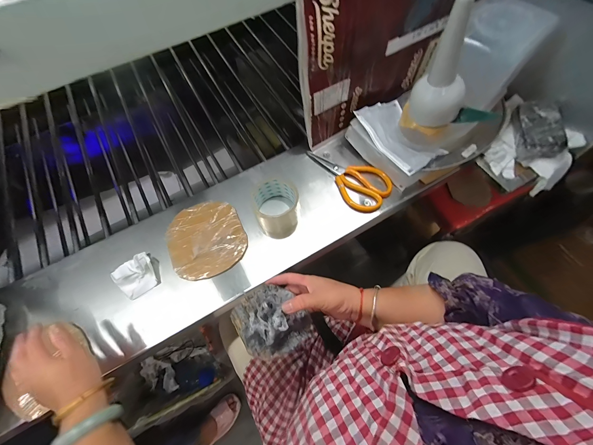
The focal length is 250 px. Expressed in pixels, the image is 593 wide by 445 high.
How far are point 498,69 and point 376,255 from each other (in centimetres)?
80.3

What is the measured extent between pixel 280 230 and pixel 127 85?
2.601ft

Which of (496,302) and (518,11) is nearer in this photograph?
(496,302)

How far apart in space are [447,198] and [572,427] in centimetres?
68.8

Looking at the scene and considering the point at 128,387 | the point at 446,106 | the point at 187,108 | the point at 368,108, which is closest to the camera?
the point at 446,106

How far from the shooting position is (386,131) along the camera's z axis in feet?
1.741

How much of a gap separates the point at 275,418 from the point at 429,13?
78.3 cm

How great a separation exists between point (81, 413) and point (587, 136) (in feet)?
3.156

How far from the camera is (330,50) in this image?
1.354 feet

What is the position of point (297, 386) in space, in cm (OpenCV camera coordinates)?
(0.2, 29.4, 45.5)

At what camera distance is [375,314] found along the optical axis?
0.362 metres

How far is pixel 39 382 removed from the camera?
1.020 ft

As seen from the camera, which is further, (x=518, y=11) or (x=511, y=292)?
(x=518, y=11)

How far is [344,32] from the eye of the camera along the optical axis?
0.405 m

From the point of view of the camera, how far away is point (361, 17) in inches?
15.78

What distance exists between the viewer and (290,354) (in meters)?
0.498

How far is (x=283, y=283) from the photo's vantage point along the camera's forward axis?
1.384 feet

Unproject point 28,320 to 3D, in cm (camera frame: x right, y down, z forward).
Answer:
(-50.8, 18.5, 47.8)

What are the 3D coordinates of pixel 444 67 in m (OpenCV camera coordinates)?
(0.236, -0.245, 0.402)

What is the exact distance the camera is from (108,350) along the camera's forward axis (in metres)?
0.494

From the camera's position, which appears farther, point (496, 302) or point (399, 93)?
point (399, 93)

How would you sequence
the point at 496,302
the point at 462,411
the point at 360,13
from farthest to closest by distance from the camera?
the point at 360,13, the point at 496,302, the point at 462,411

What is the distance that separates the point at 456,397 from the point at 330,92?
48.3cm
